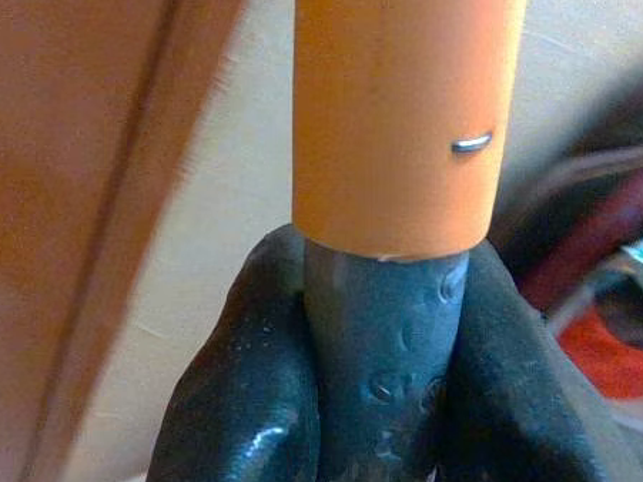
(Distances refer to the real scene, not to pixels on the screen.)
**Question:** Please estimate how far pixel (283, 313) lies from pixel (81, 358).
**Answer:** roughly 46.7 cm

**Question:** When you look at this photo, can you tell me which of the two, pixel (103, 245) or pixel (81, 358), is positioned farther away from the camera that took it?
**Answer:** pixel (81, 358)

**Question:** If I drew a straight line from pixel (113, 196) to pixel (103, 245), how long would it be?
**Answer:** roughly 4.6 cm

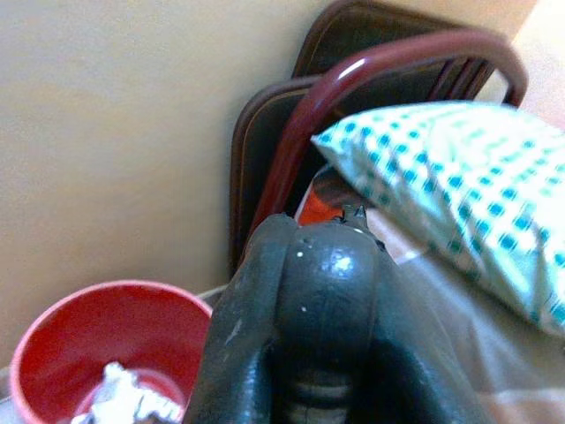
**Question:** Please estimate how far pixel (106, 237) lies from pixel (42, 43).
**Answer:** roughly 31.9 cm

**Question:** When you look at this photo, can you tell me which of the two, pixel (161, 127) or pixel (42, 43), is positioned farther away from the camera that took it?
**Answer:** pixel (161, 127)

**Question:** If I drew a straight line from pixel (467, 152) to pixel (311, 251), how long would it be?
**Answer:** roughly 47.1 cm

